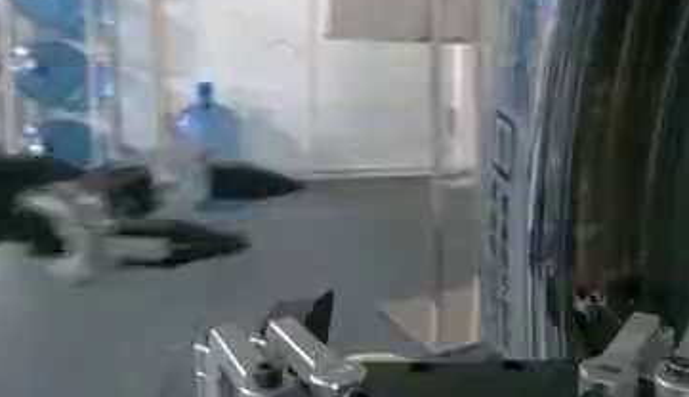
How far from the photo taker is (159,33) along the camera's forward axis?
135.50 inches

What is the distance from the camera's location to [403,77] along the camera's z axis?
3.55 meters

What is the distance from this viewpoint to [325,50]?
11.563 feet

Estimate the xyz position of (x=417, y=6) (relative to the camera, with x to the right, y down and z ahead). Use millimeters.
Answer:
(177, -464, 1496)

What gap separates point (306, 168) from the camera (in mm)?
3593

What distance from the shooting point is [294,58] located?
3.53 metres

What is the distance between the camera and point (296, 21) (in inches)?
137.66

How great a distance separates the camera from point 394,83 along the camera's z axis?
11.653ft

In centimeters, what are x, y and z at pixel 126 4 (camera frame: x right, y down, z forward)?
(-112.2, -101.2, 339.6)

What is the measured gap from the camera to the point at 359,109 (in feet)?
11.70

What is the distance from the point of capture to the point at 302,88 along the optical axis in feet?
11.64

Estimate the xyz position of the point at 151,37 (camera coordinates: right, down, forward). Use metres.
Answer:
(-1.005, -0.855, 3.440)
